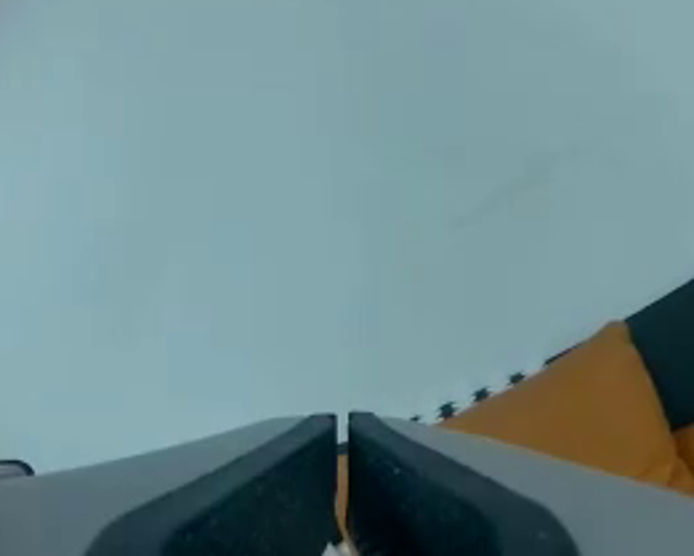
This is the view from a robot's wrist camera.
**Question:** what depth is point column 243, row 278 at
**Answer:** 0.765 metres

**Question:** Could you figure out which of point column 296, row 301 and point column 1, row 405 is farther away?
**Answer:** point column 1, row 405

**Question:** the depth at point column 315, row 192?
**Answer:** 0.714 metres

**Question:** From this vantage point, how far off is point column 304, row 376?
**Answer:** 0.767 metres

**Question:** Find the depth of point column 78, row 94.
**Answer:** 0.797 metres

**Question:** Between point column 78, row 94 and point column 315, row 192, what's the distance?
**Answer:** 0.662 metres

